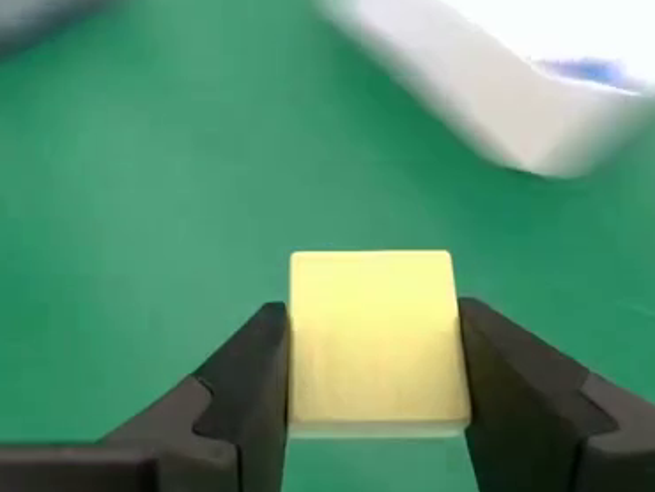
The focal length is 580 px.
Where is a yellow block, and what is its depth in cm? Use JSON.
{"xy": [377, 369], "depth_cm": 9.1}
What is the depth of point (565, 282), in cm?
27.6
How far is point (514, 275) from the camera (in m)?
0.278
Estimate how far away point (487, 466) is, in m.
0.084
